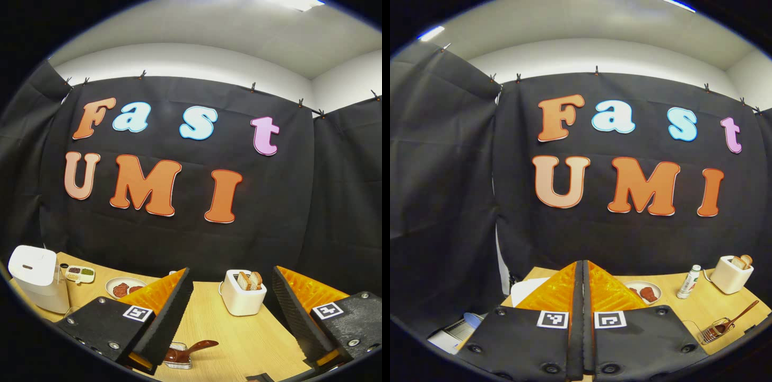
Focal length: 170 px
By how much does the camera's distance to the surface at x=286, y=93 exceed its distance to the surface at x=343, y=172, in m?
0.419

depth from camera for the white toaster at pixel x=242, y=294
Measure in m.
0.457

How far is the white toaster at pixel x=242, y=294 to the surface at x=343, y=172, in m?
0.892

